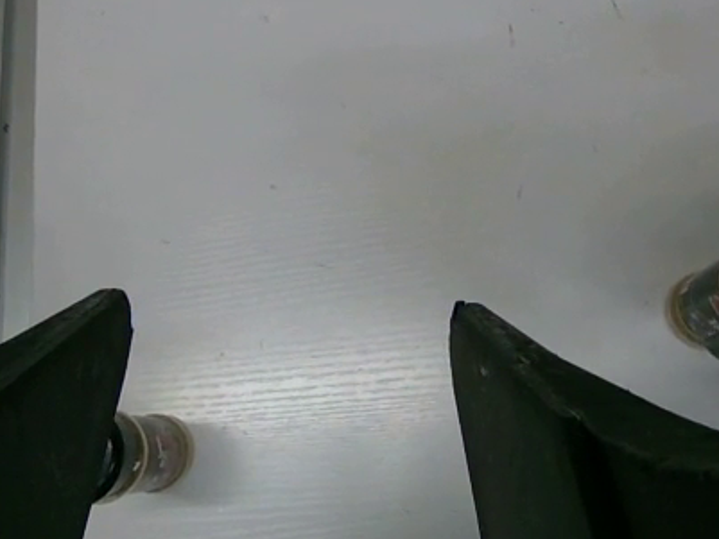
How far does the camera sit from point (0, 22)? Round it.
In this image, the depth of point (0, 22) is roughly 47 centimeters.
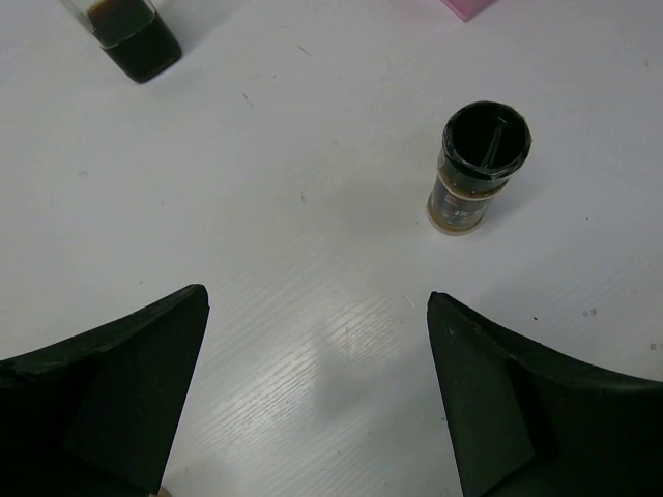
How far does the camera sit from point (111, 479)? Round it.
In this image, the depth of point (111, 479) is roughly 9 centimeters.
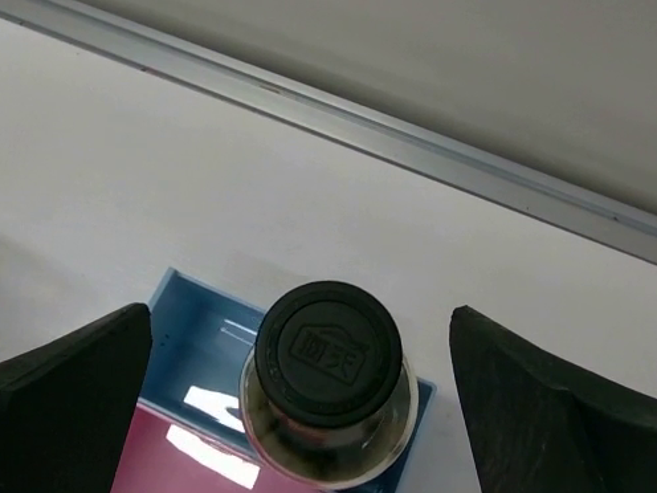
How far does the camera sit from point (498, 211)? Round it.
In this image, the depth of point (498, 211) is roughly 40 centimeters.
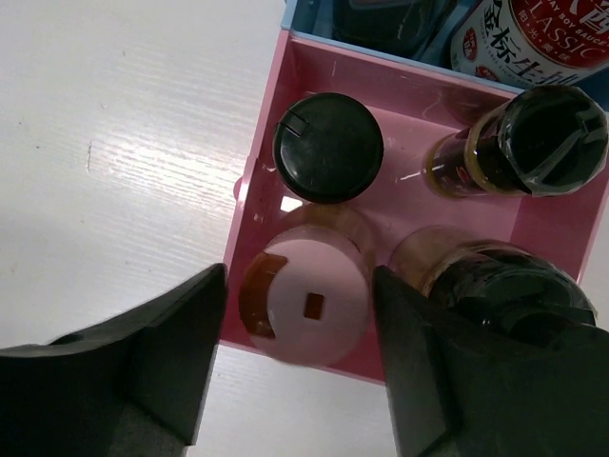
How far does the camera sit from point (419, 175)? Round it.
In this image, the depth of point (419, 175) is roughly 24 centimeters.
